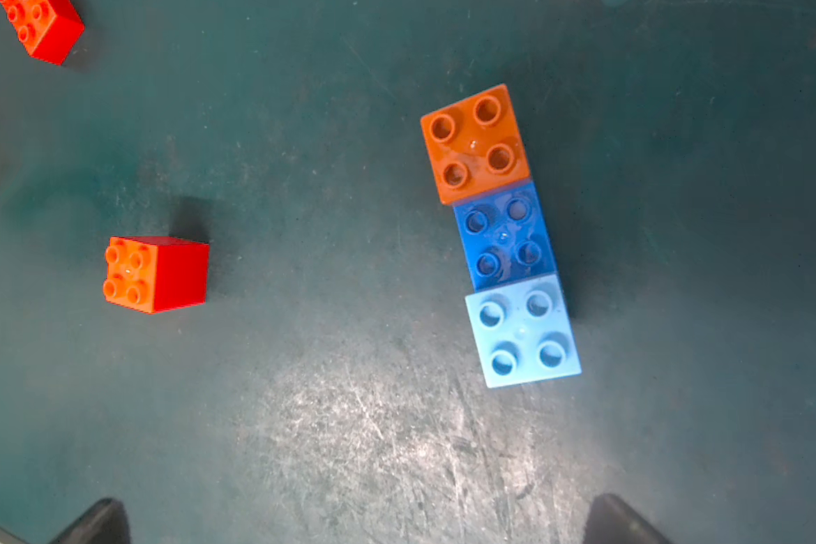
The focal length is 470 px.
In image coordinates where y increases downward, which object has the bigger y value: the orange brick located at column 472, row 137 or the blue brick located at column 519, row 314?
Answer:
the blue brick
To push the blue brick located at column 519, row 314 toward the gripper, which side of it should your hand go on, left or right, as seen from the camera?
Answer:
right
